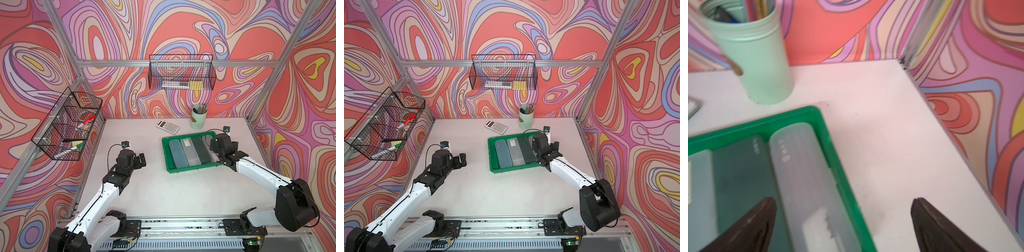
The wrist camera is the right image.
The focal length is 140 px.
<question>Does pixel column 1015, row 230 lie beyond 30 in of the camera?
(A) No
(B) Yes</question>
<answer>A</answer>
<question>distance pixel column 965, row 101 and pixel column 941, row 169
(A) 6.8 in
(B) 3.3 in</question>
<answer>A</answer>
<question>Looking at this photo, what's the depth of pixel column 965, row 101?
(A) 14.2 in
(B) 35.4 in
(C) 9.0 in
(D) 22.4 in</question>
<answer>A</answer>
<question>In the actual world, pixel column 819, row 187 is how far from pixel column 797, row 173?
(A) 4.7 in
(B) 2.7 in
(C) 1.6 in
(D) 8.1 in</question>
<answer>C</answer>
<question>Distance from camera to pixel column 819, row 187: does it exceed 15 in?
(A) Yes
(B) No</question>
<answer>B</answer>
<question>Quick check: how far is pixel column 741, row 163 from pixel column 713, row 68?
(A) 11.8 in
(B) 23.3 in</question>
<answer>A</answer>
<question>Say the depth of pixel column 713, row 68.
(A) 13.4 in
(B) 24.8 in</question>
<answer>A</answer>
